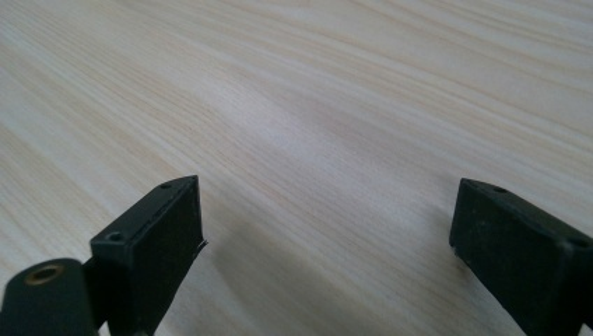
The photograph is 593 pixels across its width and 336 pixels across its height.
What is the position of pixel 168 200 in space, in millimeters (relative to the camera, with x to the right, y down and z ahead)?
(-30, 8, 71)

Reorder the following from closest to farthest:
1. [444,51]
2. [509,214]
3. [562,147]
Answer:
[509,214]
[562,147]
[444,51]

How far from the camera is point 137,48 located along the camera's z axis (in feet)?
0.488

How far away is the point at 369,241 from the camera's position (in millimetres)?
102

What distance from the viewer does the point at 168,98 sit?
134mm

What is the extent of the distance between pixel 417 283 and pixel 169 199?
7.8 cm

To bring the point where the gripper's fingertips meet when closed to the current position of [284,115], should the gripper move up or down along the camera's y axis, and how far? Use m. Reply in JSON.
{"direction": "up", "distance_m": 0.028}

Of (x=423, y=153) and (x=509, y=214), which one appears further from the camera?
(x=423, y=153)

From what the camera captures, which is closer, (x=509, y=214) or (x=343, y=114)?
(x=509, y=214)

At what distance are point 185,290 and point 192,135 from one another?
0.060 m

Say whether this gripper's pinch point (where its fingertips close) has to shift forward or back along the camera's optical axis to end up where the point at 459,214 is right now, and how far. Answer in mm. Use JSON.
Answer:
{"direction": "back", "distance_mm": 30}

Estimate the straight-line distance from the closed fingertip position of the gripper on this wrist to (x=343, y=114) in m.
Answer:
0.032

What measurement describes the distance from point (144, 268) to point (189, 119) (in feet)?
0.263

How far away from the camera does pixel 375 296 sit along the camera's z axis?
0.095 m

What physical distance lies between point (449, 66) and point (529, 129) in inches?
1.55

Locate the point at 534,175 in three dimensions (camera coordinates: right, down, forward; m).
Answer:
(0.084, 0.003, 0.106)

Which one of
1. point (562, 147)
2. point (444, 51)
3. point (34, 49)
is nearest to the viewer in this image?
point (562, 147)

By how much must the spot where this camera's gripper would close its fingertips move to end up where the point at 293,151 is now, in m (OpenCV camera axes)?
(-0.010, -0.013, 0.006)

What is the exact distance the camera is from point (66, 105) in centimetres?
13.7

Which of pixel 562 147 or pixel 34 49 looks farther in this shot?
pixel 34 49

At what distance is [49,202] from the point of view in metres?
0.118

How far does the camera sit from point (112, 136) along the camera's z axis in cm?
12.8

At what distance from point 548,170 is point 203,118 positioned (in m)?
0.132

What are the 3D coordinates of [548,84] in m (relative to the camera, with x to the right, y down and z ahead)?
(0.101, -0.033, 0.121)

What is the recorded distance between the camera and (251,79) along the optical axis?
13.5cm

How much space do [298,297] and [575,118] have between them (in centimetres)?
12.2

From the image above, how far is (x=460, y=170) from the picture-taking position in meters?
0.109
